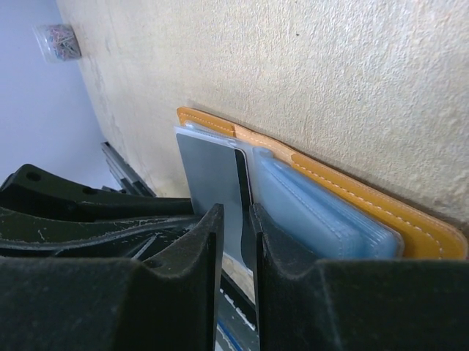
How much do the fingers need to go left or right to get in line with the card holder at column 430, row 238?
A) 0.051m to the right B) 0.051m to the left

A) 0.051m to the right

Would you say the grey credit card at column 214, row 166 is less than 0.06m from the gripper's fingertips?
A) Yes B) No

A) Yes

